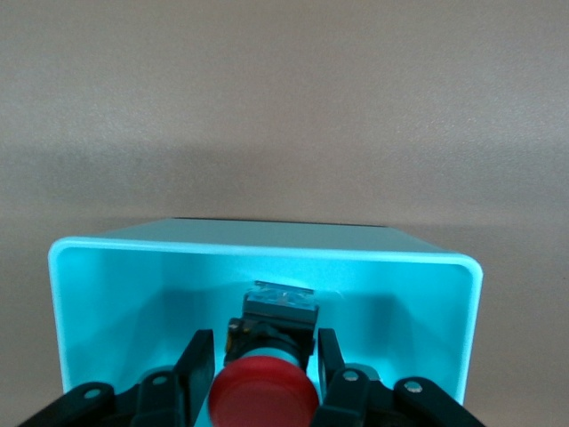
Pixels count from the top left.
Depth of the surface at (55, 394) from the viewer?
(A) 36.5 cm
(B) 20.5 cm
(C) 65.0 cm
B
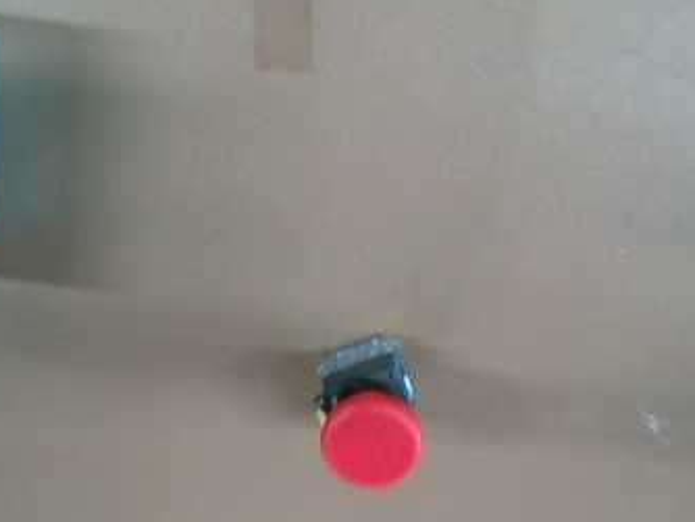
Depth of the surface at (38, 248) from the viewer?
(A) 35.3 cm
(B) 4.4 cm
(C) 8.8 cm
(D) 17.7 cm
A
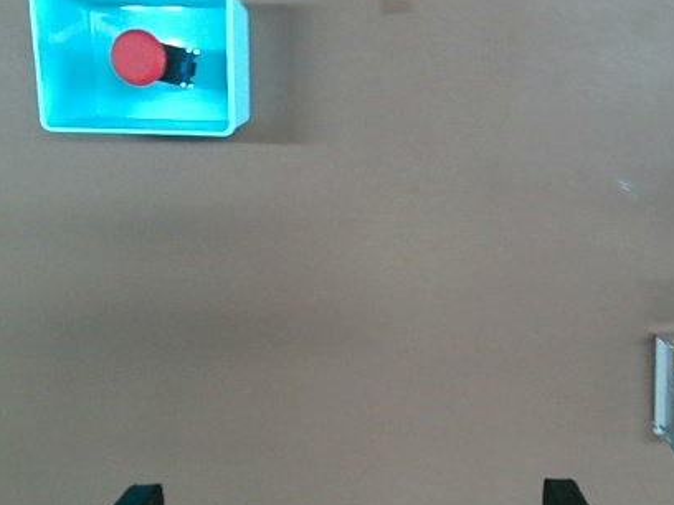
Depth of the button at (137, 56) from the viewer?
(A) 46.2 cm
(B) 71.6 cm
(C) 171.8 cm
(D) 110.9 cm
A
